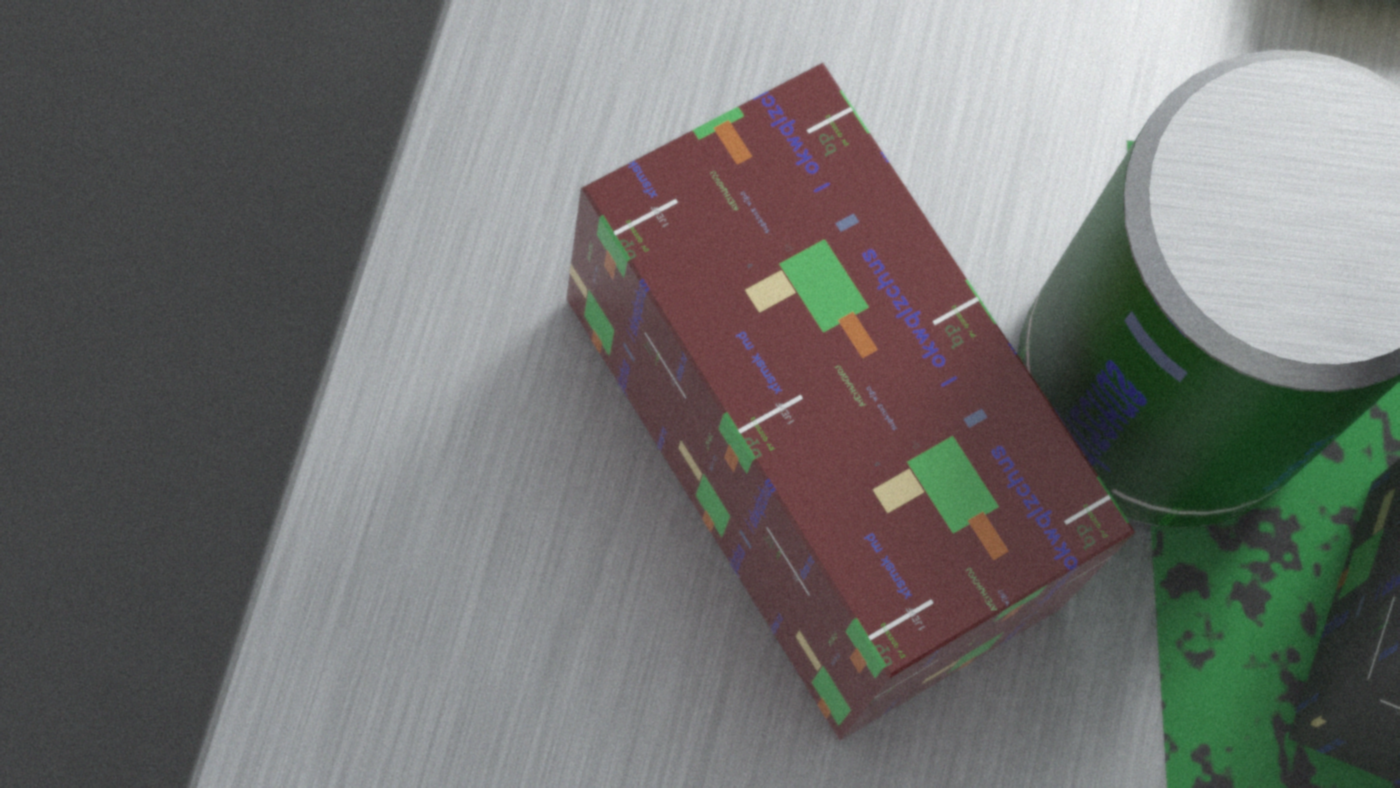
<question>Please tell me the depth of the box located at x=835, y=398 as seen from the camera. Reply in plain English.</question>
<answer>The photo places the box located at x=835, y=398 at a depth of 53cm.</answer>
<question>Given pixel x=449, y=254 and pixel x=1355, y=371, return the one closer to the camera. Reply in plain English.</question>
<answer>Of pixel x=449, y=254 and pixel x=1355, y=371, the shallower in depth is pixel x=1355, y=371.</answer>
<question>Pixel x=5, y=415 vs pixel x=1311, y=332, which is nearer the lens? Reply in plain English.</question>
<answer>Comparing pixel x=5, y=415 with pixel x=1311, y=332, the nearer to the camera is pixel x=1311, y=332.</answer>
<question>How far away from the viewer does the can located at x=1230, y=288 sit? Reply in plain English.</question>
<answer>Seen from the camera, the can located at x=1230, y=288 lies at a depth of 50cm.</answer>
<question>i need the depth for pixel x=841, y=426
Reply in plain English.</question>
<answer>The range from the camera to pixel x=841, y=426 is 52cm.</answer>
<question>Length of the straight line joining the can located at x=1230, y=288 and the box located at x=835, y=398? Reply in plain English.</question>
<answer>Going straight from the can located at x=1230, y=288 to the box located at x=835, y=398 covers 8cm.</answer>
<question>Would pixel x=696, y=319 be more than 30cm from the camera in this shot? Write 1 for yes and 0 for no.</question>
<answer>1</answer>
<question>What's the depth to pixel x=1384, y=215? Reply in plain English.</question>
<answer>The z-distance from the camera to pixel x=1384, y=215 is 51cm.</answer>
